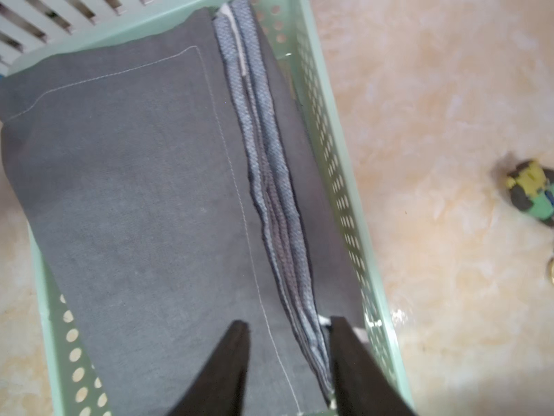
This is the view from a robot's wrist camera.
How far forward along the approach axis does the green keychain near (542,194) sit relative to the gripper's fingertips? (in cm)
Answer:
11.8 centimetres
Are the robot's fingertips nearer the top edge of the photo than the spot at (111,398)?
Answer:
yes
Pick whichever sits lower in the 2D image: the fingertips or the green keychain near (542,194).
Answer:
the fingertips
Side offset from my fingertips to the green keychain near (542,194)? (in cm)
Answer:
21.6 centimetres to the right
